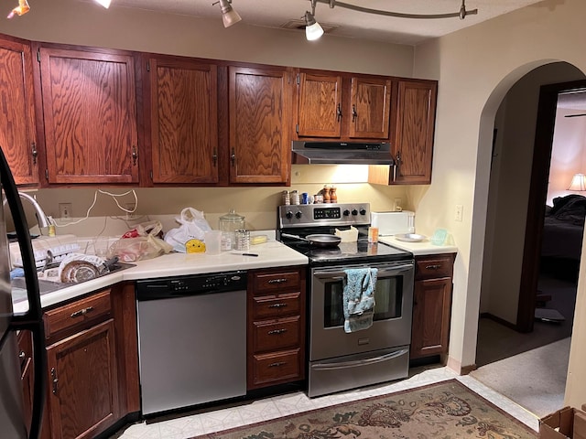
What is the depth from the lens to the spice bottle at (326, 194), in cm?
337.9
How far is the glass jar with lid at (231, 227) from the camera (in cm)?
307.8
